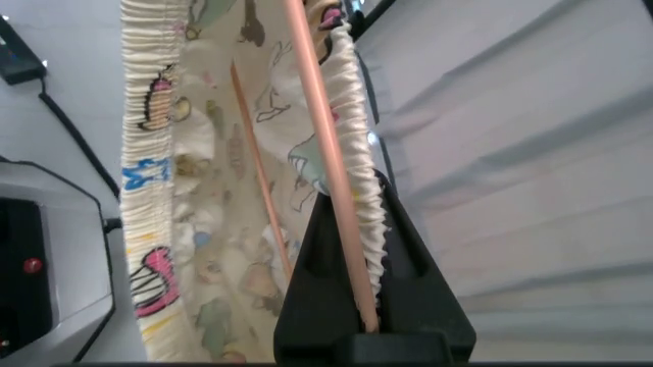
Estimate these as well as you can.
Q1. Say the depth of the surface at (x=557, y=44).
A1. 107.7 cm

Q2. Less than 60 cm from the camera: is that where the surface at (x=434, y=61) is? (yes/no)
A2. no

Q3. How far is the surface at (x=557, y=44) away from the surface at (x=530, y=195)?
A3. 51.5 cm

